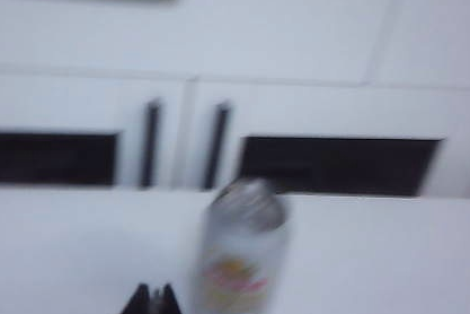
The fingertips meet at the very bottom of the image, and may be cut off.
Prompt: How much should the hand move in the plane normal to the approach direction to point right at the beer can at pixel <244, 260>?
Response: Move the gripper 3.5 centimeters right and 18.9 centimeters down.

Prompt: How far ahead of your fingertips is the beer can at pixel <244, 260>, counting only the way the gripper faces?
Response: 19.0 centimeters forward.

